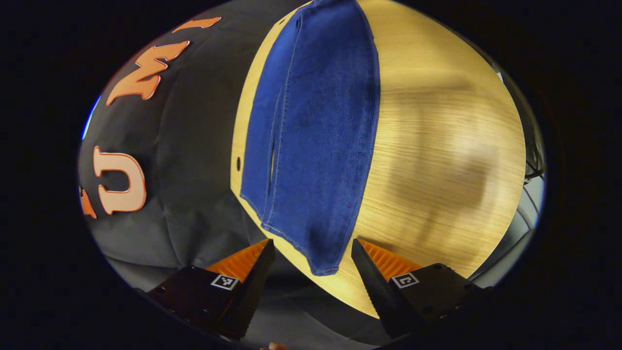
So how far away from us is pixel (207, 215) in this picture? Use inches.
Around 22.6 inches.

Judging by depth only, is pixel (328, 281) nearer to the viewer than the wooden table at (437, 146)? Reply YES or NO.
NO

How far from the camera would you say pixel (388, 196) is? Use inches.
The camera is 5.0 inches from pixel (388, 196).

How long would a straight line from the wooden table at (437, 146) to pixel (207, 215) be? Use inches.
About 30.5 inches apart.

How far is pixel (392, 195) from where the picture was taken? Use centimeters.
Roughly 12.4 centimeters from the viewpoint.

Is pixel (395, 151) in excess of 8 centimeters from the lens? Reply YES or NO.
YES

